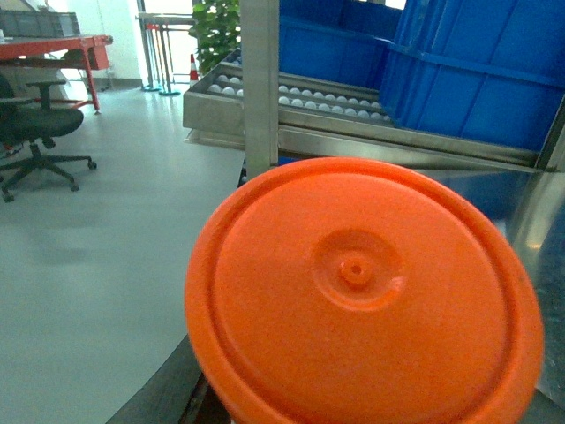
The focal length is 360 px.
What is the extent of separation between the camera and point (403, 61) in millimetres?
869

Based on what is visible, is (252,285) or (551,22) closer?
(252,285)

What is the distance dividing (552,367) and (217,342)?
14.87 inches

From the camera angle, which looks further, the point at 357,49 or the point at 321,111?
the point at 357,49

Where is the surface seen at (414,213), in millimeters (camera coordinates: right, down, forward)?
(24, -1, 69)

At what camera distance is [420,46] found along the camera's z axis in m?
0.778

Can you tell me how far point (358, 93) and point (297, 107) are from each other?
335 mm

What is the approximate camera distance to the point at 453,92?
2.503 feet

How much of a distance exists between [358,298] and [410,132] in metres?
0.765

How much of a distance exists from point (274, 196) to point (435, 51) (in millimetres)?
799

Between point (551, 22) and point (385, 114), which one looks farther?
point (385, 114)

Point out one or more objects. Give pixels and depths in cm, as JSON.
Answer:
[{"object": "orange round lid", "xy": [363, 291], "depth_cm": 6.7}]

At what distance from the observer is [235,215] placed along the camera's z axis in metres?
0.069

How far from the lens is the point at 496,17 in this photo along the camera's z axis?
0.690 metres

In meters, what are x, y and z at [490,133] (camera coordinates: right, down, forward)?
(0.462, -0.199, 0.807)

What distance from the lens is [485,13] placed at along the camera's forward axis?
688 mm

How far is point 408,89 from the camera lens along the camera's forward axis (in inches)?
32.02

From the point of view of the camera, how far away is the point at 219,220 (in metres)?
0.069
